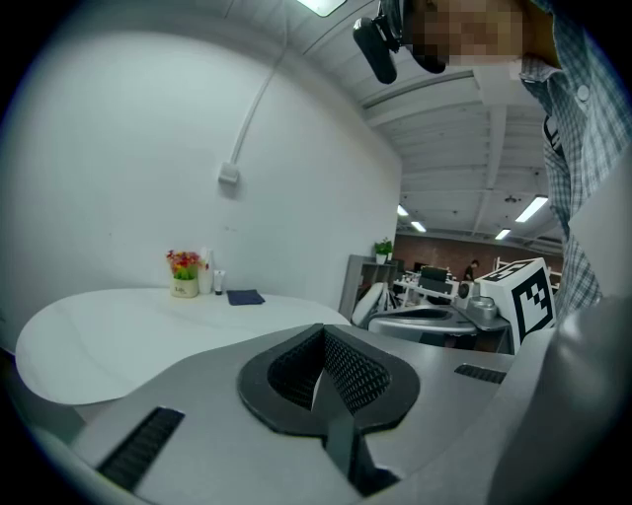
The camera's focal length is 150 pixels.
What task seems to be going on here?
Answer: Unclear; perhaps handling a gripper near a table
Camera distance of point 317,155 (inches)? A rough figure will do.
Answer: 35 inches
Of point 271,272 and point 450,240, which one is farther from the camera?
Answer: point 450,240
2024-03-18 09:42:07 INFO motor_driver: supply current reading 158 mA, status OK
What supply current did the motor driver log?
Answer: The motor driver logged a supply current of 158 mA.
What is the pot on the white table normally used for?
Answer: It is used to hold flowers or a plant.
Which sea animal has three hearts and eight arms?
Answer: An octopus
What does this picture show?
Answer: A fisheye view from a gripper in a white-walled room, with a rounded white table holding a few small items, a person in a checked shirt at the right, and an open workspace in the background.
